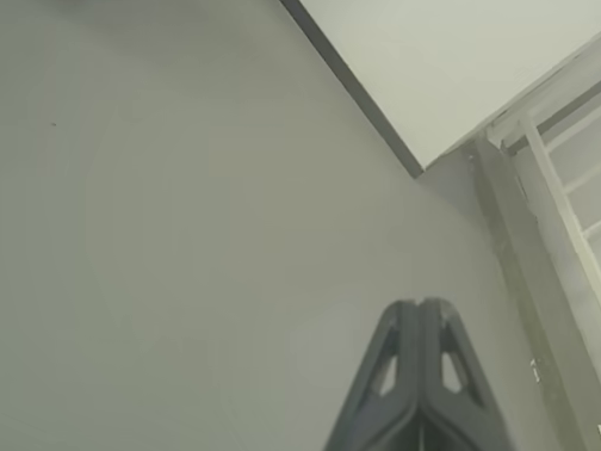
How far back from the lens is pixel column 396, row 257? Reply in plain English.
Looks like 122.8 cm.
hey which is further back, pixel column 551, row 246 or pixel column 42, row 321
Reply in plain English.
Pixel column 551, row 246 is deeper.
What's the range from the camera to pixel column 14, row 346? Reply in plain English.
It's about 68.9 cm away.
